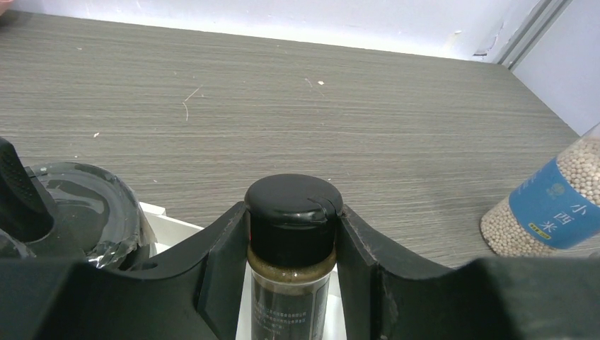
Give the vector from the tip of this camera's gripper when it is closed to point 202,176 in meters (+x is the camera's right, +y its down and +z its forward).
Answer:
(-0.079, -0.016, 0.118)

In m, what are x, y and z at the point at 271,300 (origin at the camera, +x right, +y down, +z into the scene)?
(-0.010, 0.053, 0.127)

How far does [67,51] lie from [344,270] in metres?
0.395

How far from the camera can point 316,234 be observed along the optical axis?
11.6 cm

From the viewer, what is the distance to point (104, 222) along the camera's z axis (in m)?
0.105

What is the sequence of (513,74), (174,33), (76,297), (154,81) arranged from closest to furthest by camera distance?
(76,297) → (154,81) → (174,33) → (513,74)

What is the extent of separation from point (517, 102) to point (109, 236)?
584 millimetres

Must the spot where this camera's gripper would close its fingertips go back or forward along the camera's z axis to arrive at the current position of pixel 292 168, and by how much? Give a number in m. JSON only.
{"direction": "forward", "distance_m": 0.145}

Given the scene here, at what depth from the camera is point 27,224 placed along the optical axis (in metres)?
0.091

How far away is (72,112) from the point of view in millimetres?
283

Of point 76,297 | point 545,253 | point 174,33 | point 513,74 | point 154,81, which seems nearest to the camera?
point 76,297

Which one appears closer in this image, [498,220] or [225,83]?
[498,220]

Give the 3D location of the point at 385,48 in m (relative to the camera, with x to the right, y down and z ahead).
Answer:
(0.155, -0.216, 0.525)

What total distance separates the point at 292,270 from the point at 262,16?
1.411ft

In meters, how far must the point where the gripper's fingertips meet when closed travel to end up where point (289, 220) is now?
0.035

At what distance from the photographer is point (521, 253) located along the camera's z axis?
263 mm

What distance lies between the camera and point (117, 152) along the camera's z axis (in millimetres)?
265

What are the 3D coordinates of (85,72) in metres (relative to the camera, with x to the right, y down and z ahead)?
(-0.224, -0.108, 0.322)

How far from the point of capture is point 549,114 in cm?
48.1

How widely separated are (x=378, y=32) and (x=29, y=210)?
528 mm

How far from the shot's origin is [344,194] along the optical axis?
0.288m

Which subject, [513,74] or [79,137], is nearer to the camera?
[79,137]

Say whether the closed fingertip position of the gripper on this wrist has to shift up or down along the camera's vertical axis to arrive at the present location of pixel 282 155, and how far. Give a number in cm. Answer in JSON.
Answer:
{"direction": "up", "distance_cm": 3.6}

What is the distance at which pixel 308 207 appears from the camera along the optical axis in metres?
0.119

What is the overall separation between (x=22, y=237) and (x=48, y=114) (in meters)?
0.241

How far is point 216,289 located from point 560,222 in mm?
264

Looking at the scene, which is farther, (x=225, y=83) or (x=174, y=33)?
(x=174, y=33)
